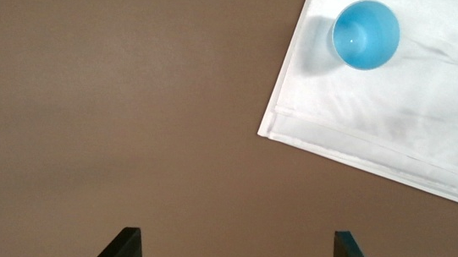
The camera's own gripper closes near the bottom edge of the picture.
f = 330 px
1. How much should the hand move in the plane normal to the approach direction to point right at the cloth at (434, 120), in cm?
Move the gripper 25.7 cm right and 3.8 cm up.
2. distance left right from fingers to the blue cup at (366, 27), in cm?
15.1 cm right or so.
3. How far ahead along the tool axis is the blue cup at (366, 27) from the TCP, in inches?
It's 11.0 in.
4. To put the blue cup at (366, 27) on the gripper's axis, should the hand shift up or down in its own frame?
The gripper should go up.
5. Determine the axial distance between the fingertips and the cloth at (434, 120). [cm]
About 30.1 cm, forward only.
